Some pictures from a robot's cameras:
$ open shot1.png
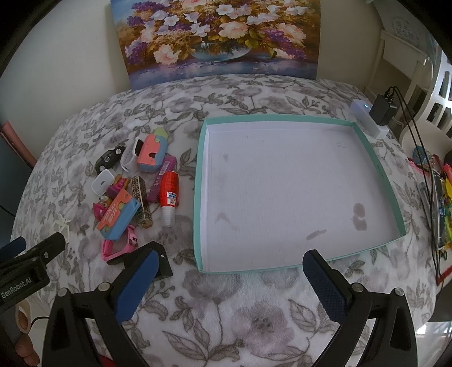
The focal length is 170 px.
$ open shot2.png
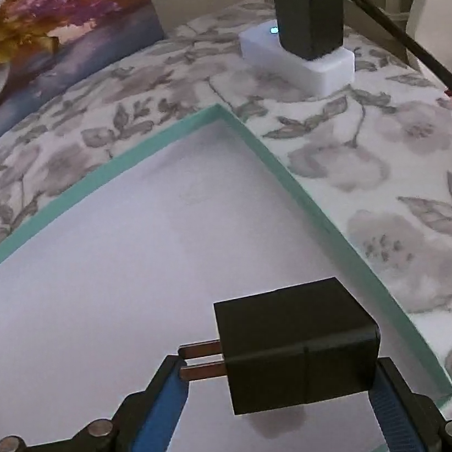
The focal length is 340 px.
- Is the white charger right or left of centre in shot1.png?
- Right.
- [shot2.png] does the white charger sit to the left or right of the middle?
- Right.
